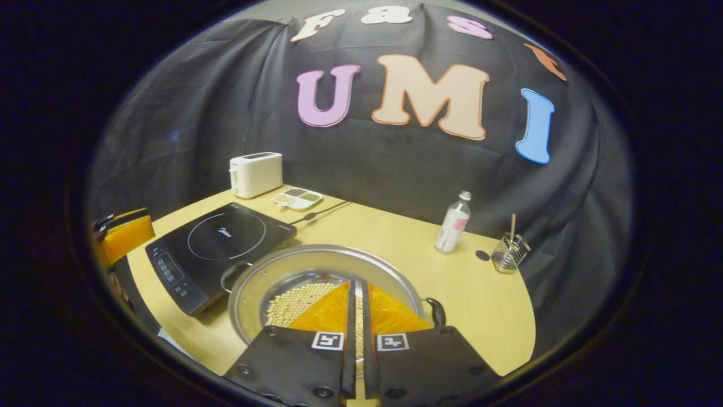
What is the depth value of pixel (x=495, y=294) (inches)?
12 inches
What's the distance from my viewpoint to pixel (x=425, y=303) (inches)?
12 inches
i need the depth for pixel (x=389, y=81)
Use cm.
46 centimetres
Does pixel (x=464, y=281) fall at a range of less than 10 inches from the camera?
no
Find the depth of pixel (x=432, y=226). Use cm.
62 centimetres
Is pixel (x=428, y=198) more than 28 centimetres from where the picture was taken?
yes
